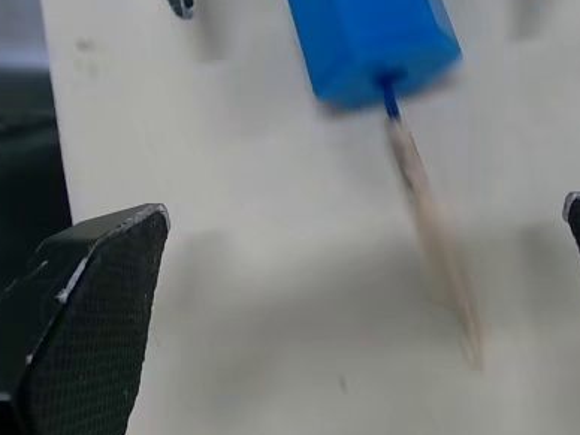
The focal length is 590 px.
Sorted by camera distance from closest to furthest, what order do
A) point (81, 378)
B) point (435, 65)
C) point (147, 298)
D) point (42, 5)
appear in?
point (81, 378) < point (147, 298) < point (435, 65) < point (42, 5)

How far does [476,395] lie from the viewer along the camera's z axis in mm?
117

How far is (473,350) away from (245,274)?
0.050 m

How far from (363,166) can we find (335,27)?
3.1 centimetres

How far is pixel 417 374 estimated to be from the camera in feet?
0.396

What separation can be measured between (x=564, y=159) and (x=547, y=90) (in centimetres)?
1.6

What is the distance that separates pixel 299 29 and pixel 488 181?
0.053 m

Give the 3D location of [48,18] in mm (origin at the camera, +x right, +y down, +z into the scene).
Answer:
(-60, -49, 143)

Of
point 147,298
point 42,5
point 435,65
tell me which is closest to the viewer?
point 147,298

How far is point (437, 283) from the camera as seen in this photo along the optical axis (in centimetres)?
12.4

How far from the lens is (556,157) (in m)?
0.125

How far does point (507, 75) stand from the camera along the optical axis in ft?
0.424

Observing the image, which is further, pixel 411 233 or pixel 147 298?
pixel 411 233

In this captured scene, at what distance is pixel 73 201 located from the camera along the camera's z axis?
0.445 ft

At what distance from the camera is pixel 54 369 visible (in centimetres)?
6.4

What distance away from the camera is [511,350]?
0.118 metres

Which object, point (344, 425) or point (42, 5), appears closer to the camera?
point (344, 425)

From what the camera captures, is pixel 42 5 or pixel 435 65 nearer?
pixel 435 65

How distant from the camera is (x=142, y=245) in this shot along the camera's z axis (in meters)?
0.092

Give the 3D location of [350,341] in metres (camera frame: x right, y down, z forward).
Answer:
(0.013, 0.026, 0.123)

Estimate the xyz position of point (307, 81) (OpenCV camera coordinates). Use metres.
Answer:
(0.004, -0.032, 0.134)

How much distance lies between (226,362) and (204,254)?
0.023 m
